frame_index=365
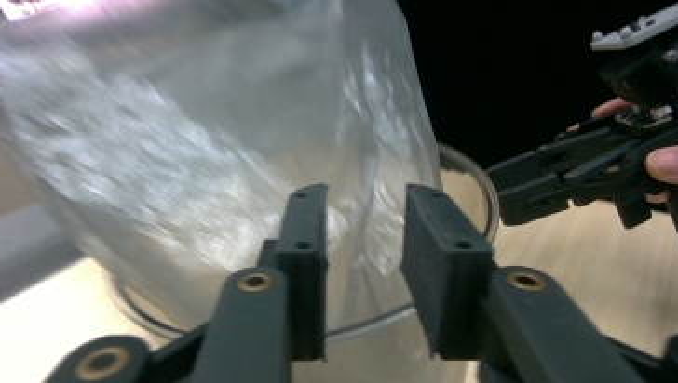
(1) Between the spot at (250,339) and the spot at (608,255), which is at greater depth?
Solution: spot at (608,255)
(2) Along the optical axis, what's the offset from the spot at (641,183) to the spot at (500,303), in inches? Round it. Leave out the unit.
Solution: -6
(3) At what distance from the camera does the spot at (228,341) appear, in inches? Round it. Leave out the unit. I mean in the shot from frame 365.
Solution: 2
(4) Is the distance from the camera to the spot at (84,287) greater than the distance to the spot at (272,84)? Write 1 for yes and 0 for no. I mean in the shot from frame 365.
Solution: 1
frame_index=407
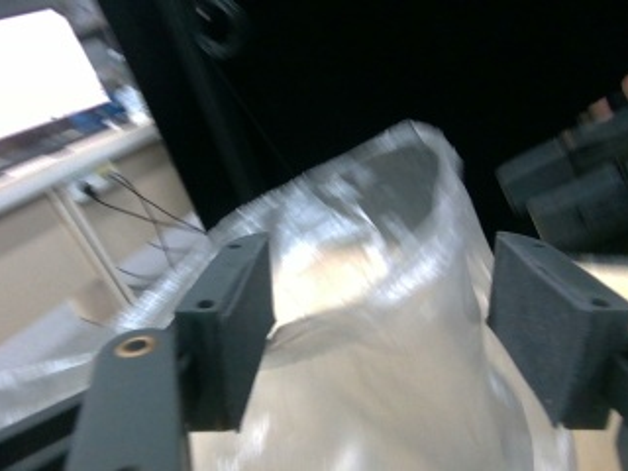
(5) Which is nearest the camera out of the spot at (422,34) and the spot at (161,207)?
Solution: spot at (422,34)
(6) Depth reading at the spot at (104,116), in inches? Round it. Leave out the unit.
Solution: 67
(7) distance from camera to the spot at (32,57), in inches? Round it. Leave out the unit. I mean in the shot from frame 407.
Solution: 59
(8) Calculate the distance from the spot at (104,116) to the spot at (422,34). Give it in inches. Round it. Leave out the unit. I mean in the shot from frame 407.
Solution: 51
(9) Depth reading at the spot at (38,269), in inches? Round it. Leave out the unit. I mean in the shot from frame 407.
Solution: 55
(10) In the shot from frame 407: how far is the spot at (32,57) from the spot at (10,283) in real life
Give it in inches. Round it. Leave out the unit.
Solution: 30
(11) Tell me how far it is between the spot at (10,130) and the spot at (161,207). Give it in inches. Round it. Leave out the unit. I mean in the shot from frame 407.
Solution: 21
